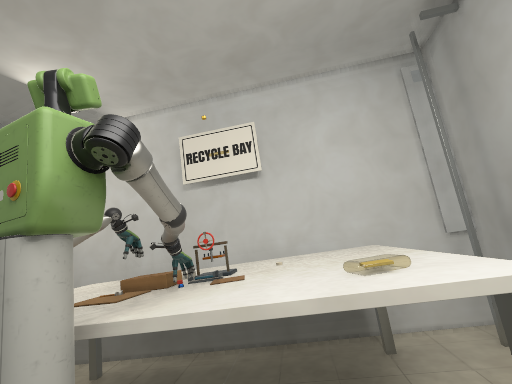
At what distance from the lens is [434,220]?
2340mm

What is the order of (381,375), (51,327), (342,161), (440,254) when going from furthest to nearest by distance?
(342,161)
(381,375)
(440,254)
(51,327)

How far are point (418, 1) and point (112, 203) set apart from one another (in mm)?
3381

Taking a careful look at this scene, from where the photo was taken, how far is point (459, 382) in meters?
1.48

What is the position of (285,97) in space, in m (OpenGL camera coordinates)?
(0.313, 1.003, -2.761)

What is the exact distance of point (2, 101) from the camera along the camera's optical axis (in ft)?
8.06

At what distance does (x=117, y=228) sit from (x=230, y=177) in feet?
5.21

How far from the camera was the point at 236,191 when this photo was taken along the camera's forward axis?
267.3cm

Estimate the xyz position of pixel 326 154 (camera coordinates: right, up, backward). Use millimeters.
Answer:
(702, 374, -2591)

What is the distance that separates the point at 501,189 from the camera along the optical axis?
1.92 meters

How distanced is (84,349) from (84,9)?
9.898 feet

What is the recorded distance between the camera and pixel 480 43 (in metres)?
1.88

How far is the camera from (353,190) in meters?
2.49

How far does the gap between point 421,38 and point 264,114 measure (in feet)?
5.33

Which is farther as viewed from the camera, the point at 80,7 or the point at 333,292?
the point at 80,7

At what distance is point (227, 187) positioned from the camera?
2.70 m

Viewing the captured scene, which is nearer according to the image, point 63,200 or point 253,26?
point 63,200

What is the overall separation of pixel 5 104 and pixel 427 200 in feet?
13.40

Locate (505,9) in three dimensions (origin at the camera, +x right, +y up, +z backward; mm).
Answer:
(1577, 1153, -1644)

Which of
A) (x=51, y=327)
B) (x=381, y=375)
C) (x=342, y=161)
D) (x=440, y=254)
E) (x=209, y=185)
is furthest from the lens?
(x=209, y=185)

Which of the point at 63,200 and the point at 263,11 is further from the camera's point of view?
the point at 263,11

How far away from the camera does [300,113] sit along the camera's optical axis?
2705 millimetres

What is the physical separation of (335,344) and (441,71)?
8.513 feet
